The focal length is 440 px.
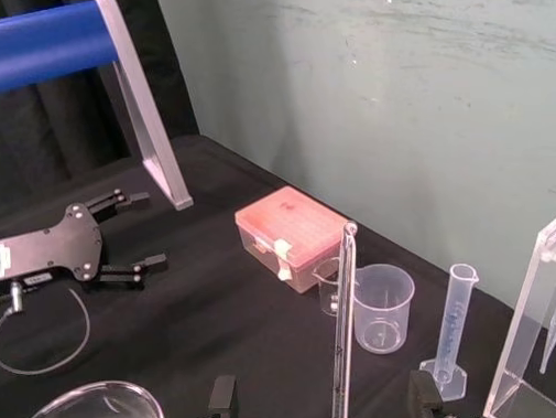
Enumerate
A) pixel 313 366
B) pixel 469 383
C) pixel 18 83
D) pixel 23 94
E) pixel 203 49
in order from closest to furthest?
1. pixel 469 383
2. pixel 313 366
3. pixel 18 83
4. pixel 23 94
5. pixel 203 49

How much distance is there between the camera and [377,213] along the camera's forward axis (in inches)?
38.12

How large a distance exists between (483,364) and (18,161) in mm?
1144

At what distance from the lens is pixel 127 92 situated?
61.7 cm

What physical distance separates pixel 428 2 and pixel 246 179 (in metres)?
0.37

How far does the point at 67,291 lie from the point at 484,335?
468 mm

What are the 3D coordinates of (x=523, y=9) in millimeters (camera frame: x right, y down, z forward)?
(305, -247, 535)

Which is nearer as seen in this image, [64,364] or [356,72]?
[64,364]

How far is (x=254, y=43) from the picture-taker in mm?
1066

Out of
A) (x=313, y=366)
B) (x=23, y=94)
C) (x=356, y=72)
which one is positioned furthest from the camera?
(x=23, y=94)

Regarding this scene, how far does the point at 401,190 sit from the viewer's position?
0.86 m

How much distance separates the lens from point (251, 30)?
1.05m

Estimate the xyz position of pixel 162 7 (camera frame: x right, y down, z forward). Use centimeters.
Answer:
(-35.3, -61.6, 137.8)

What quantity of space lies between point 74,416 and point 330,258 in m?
0.26

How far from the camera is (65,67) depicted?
535 mm

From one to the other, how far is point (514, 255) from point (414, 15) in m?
0.42

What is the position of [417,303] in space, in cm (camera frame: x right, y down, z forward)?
(14.4, 9.8, 43.5)

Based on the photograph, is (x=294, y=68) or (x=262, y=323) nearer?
(x=262, y=323)

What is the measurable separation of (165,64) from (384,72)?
0.46 metres

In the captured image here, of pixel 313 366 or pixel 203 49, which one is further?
pixel 203 49

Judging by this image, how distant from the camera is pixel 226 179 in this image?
694 mm

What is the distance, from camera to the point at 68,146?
1.05m

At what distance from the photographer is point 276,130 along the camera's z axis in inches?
45.75
